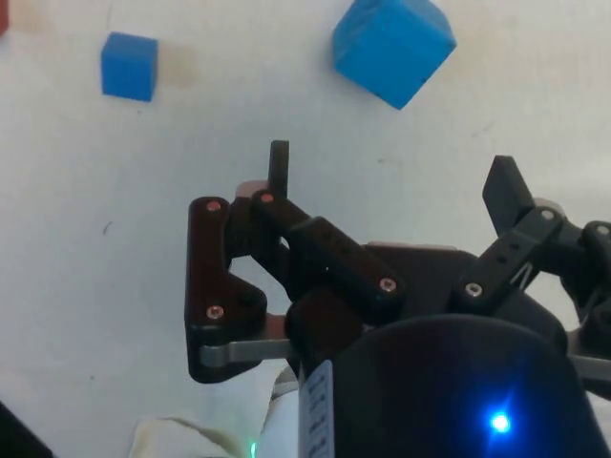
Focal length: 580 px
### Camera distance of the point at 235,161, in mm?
approximately 430 millimeters

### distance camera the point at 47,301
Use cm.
approximately 53.1 centimeters

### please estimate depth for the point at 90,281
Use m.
approximately 0.515 meters

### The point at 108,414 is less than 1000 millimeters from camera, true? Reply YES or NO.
YES

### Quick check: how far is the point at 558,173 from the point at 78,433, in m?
approximately 0.586 meters

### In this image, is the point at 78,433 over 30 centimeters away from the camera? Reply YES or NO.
YES

